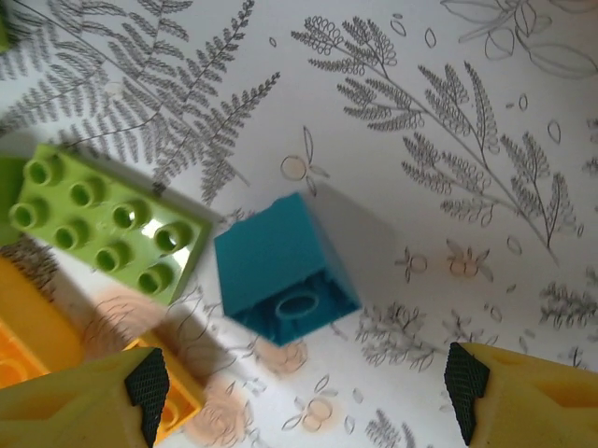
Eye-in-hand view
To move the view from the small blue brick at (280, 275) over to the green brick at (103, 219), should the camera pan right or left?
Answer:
left
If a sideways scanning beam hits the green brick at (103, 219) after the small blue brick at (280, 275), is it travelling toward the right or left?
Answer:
left
